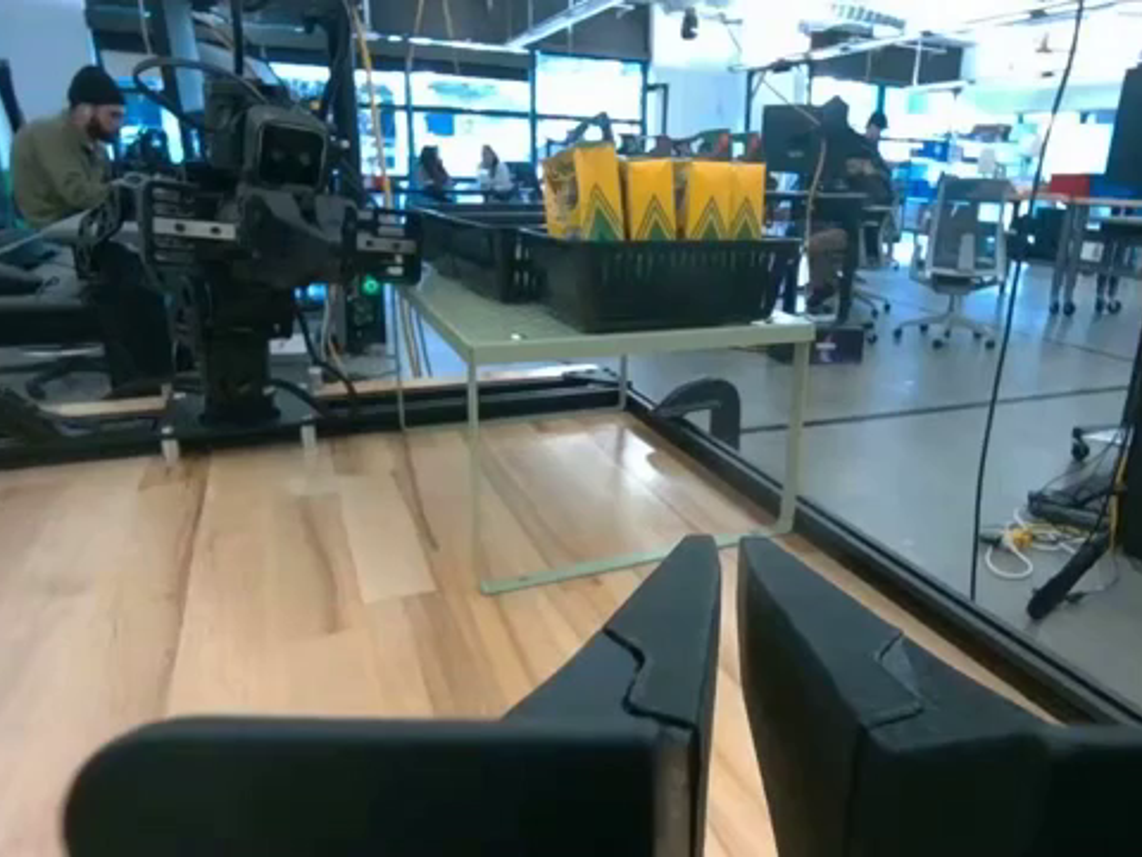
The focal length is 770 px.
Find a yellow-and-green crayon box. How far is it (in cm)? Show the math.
Position in the image: (748, 189)
Opposite edges: (744, 239), (748, 166)
Size in the image = √((748 − 744)² + (239 − 166)²) = 73 px
True size ≈ 4.5 cm
Distance from the camera = focal length × true size / size in the image = 770 × 4.5 / 73 = 47.5 cm
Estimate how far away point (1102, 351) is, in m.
4.97
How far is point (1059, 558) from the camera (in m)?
2.38
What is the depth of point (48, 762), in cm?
32.2
